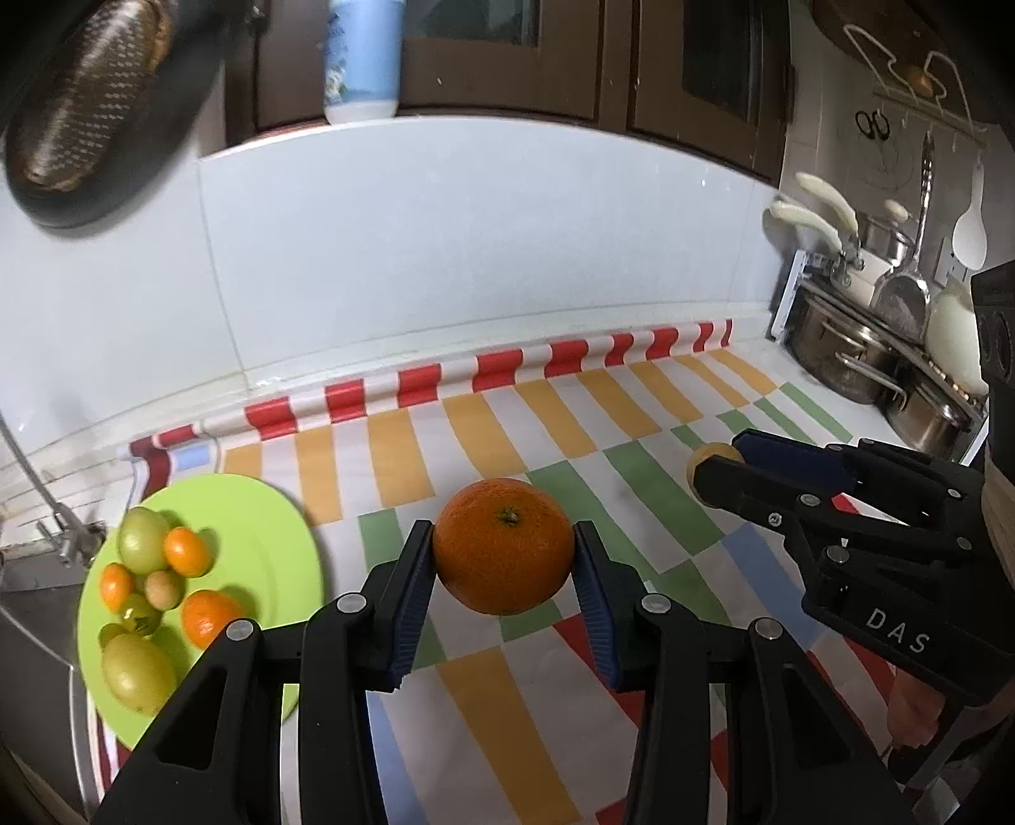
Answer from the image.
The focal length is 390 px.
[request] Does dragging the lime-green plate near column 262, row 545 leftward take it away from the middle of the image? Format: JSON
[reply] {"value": "yes"}
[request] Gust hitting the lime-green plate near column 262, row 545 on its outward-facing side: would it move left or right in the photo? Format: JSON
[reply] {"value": "right"}
